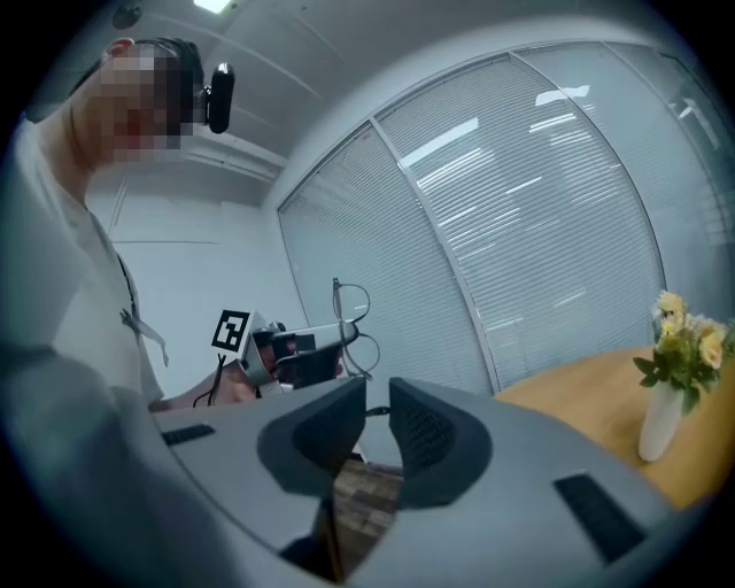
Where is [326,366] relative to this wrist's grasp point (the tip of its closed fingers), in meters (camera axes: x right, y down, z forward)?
(-0.051, 0.046, 0.107)

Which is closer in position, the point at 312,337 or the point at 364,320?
the point at 312,337

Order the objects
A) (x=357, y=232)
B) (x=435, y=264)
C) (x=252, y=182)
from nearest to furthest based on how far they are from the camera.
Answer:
(x=435, y=264) < (x=357, y=232) < (x=252, y=182)

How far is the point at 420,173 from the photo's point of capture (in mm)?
769

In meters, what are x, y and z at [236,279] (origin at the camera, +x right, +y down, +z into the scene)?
(-1.045, -0.091, 1.145)

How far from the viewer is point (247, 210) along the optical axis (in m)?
1.42

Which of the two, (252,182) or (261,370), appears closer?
(261,370)

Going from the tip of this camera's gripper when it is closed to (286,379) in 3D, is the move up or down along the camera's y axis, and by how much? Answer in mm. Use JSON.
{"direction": "down", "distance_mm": 61}

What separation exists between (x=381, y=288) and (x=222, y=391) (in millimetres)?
829

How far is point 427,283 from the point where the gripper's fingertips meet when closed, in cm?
77.4

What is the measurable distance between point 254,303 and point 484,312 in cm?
149.7

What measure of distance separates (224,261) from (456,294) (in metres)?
1.61

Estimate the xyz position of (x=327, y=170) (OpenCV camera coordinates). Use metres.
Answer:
(-0.306, -0.862, 1.070)

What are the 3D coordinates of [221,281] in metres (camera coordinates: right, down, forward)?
(-1.110, -0.070, 1.050)

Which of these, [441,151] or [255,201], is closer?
[441,151]

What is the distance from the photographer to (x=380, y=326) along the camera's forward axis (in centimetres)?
96.9

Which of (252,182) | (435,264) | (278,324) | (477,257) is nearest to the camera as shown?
(278,324)

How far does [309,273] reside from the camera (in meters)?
1.23

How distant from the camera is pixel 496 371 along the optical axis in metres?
0.68

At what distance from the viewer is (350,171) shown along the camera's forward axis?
977 mm

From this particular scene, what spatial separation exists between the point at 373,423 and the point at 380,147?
71.44 inches

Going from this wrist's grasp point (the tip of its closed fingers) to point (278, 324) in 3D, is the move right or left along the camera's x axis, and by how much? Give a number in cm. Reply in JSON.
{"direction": "left", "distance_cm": 13.8}

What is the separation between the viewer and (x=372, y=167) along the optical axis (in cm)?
90.1

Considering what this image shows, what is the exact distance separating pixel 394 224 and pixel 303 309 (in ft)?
2.99

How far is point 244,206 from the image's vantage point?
140.4 cm

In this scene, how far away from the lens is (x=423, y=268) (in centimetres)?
82.3

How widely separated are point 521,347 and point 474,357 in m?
0.23
